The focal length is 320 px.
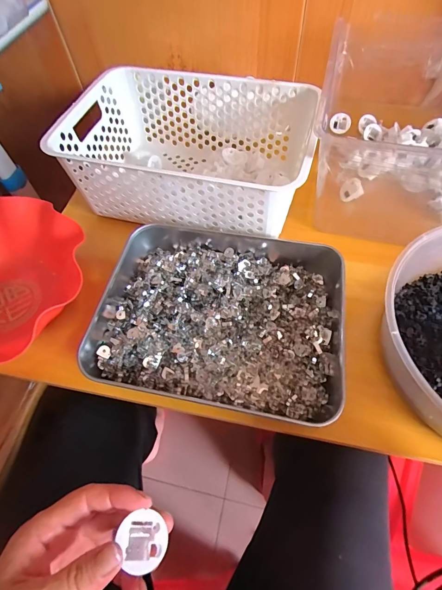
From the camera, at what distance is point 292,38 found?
54.2 centimetres

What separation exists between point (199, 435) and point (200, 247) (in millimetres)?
525

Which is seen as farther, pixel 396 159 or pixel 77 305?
pixel 396 159

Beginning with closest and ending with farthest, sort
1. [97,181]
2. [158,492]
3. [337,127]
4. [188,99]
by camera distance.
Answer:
1. [97,181]
2. [188,99]
3. [337,127]
4. [158,492]

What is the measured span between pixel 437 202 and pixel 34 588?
55.1 cm

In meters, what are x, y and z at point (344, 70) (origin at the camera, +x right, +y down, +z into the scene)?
(0.190, -0.345, 0.494)

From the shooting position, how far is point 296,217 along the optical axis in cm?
44.1

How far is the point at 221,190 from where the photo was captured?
1.136 feet

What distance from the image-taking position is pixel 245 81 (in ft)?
1.414

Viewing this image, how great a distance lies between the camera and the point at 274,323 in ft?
1.169

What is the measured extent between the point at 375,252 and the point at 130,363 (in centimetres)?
34.2

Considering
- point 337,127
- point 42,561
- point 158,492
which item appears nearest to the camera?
point 42,561

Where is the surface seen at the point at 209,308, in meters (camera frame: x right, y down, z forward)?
(-0.013, 0.015, 0.364)

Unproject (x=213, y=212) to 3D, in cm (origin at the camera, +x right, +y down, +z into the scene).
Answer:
(-0.9, -10.0, 39.3)

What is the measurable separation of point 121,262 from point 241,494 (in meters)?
0.609

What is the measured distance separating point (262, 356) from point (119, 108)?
0.423m

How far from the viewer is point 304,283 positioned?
382 mm

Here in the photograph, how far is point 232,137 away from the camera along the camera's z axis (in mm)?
496

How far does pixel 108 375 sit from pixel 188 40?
60.2cm

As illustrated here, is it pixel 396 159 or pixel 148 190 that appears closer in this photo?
pixel 148 190

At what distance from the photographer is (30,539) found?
200mm

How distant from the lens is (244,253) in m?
0.394
